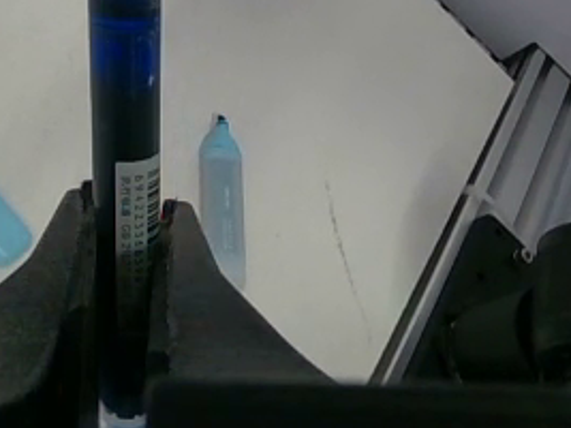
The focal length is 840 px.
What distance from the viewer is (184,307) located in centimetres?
9.6

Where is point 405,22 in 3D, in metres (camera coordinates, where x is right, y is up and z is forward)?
(0.088, 0.142, 0.625)

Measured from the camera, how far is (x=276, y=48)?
0.541 meters

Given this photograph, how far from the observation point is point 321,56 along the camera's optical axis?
56.2cm

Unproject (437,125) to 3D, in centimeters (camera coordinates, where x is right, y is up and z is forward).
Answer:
(10.6, 6.4, 60.7)

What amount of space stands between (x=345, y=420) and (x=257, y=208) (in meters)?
0.457

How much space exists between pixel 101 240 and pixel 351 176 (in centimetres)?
42.9

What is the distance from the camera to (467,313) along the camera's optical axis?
51.9 centimetres

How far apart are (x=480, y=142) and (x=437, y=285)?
0.436 ft

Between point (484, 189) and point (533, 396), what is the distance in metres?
0.584

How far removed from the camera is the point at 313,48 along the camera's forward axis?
55.9cm

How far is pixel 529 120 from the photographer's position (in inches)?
26.26

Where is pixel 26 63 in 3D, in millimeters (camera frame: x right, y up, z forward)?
(-139, 80, 432)

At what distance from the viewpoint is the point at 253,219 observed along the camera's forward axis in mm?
487

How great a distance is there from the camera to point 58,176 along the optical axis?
424mm

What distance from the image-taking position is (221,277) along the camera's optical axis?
0.348 ft
